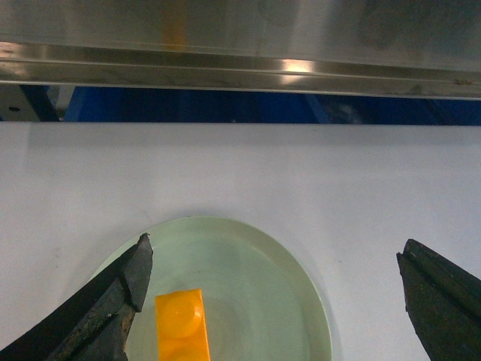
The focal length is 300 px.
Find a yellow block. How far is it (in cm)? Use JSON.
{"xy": [181, 327], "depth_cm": 16.9}
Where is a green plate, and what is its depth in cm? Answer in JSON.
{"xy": [248, 286], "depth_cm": 24.3}
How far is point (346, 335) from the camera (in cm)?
24.2
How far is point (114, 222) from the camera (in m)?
0.253
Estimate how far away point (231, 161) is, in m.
0.306
